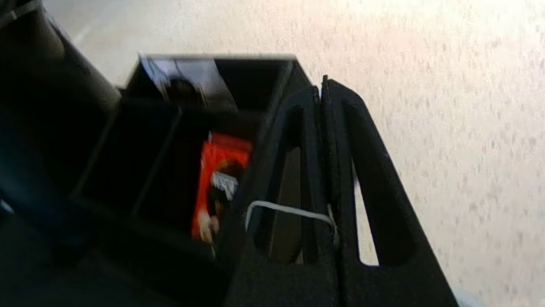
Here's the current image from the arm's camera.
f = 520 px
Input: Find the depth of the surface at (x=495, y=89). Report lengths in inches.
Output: 13.9
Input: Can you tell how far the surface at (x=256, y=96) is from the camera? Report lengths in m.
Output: 0.338
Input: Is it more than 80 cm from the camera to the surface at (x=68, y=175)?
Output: No.
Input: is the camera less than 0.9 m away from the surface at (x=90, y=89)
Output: Yes.
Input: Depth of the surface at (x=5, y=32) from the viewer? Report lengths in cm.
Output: 33.2
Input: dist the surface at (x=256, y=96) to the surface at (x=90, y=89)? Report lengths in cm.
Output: 14.2
